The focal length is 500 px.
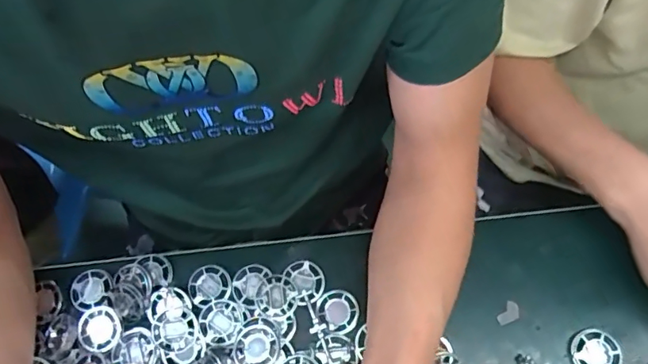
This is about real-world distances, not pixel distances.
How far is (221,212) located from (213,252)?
0.153 ft

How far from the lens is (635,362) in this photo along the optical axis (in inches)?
17.24

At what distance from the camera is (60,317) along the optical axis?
1.524 feet

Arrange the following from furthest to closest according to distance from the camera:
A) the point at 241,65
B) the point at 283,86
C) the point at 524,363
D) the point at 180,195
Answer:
the point at 180,195 → the point at 524,363 → the point at 283,86 → the point at 241,65

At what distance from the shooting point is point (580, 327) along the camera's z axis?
1.461 feet

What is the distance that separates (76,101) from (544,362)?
0.427 m

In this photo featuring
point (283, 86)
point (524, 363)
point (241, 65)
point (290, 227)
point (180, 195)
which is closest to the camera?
point (241, 65)

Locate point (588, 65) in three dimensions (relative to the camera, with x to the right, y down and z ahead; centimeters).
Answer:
(27.1, -11.9, 50.9)

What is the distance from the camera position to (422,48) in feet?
1.038

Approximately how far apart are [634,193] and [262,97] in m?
0.310

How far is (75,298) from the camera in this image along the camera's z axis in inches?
18.29

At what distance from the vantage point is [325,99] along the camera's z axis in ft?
1.174

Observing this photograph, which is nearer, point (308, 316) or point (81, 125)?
point (81, 125)

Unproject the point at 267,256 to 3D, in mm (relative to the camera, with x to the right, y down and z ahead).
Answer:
(-54, 71, 475)

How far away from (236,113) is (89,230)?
2.455 feet

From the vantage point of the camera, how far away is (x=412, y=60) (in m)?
0.322

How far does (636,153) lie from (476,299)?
0.186 meters

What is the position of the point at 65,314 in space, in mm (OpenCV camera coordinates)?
(-239, 123, 458)

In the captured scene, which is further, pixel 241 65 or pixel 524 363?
pixel 524 363

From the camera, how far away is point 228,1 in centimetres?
25.4

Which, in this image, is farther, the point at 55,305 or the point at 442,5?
the point at 55,305

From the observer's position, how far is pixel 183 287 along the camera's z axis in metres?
0.468

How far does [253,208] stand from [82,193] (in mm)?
531
